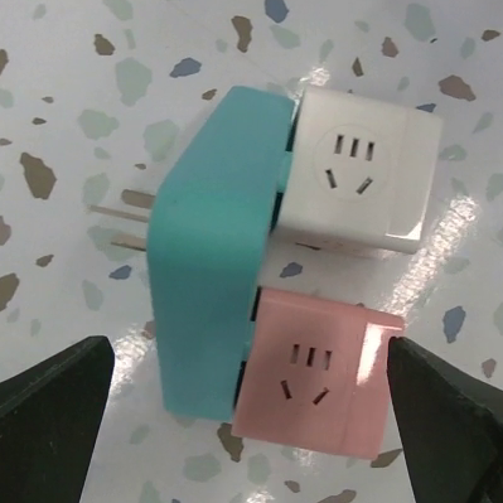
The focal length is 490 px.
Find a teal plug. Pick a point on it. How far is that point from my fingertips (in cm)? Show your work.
Where the fingertips would meet: pixel (248, 346), depth ≈ 14.8 cm
Teal plug: pixel (214, 203), depth ≈ 14.2 cm
Forward = object depth − fingertip depth = 14.2 − 14.8 = -0.6 cm
Right of the fingertips ≈ -0.9 cm
Down from the fingertips ≈ -4.2 cm
Distance = √(forward² + right² + down²) = √((-0.6)² + (-0.9)² + (-4.2)²) = 4.3 cm
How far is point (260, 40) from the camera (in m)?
0.252
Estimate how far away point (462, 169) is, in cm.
25.9
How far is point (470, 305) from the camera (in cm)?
25.7
